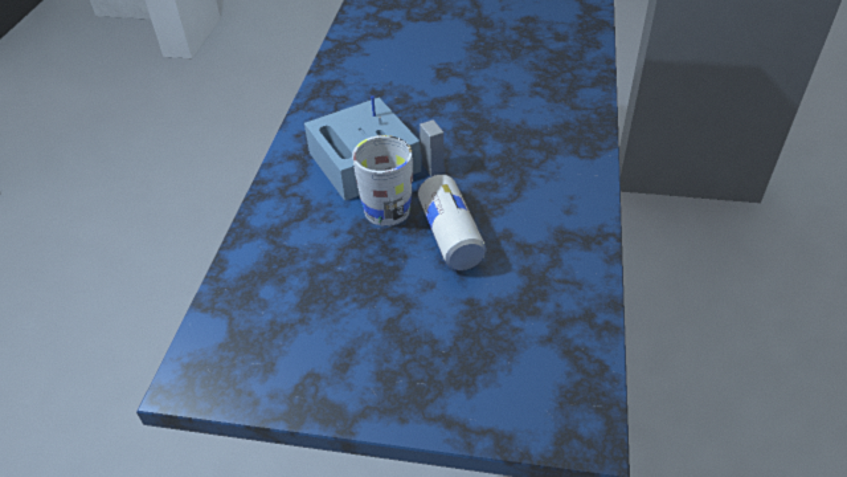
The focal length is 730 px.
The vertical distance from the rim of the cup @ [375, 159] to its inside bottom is 9.5 centimeters.
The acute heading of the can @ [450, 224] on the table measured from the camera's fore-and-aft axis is 14°.
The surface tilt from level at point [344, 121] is 0°.
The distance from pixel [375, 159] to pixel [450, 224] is 15.1 centimeters.
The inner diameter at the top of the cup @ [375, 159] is 6.9 centimeters.
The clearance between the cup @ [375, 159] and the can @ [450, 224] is 0.9 centimeters.
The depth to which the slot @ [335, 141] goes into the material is 3.1 centimeters.
